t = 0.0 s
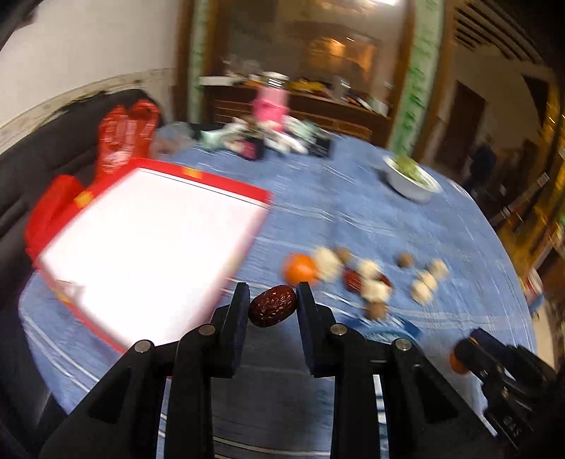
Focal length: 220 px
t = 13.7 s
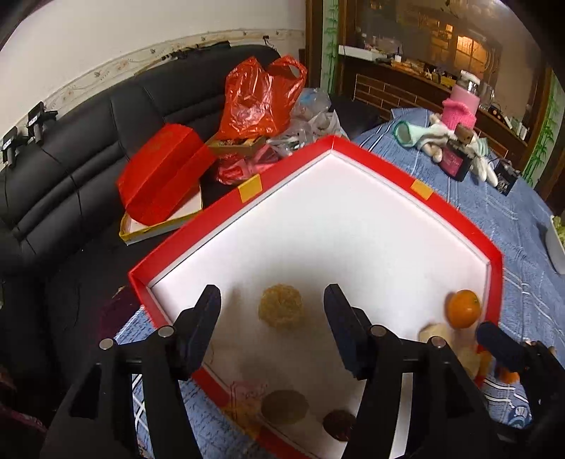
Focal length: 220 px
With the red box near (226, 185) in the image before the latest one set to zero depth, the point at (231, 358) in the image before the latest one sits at -0.255 m.
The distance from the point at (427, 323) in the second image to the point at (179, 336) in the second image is 0.174 m.
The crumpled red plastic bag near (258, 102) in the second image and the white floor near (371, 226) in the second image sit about 0.639 m from each other.
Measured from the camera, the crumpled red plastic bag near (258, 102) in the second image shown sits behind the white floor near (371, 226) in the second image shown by 0.452 m.
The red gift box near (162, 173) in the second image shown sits 0.548 m from the camera.
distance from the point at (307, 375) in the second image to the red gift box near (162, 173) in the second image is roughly 0.602 m
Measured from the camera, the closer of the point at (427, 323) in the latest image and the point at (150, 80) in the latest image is the point at (427, 323) in the latest image.
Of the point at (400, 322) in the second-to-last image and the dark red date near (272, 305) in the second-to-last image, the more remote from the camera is the point at (400, 322) in the second-to-last image.
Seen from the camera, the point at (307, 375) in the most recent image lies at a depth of 0.116 m.
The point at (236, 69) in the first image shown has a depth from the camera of 1.222 m.
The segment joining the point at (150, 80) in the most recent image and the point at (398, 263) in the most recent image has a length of 1.013 m.
